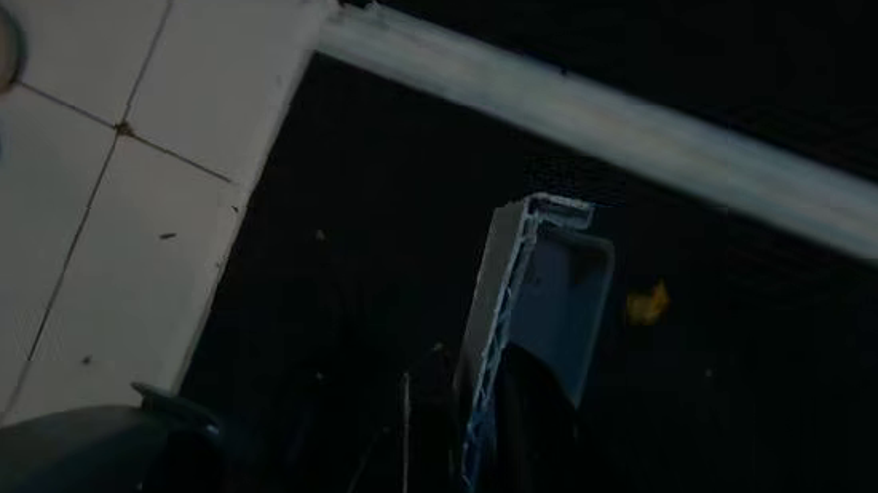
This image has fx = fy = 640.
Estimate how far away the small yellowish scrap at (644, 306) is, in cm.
62.6
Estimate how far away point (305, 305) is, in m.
0.711
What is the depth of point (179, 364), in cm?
74.8
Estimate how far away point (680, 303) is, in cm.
63.1
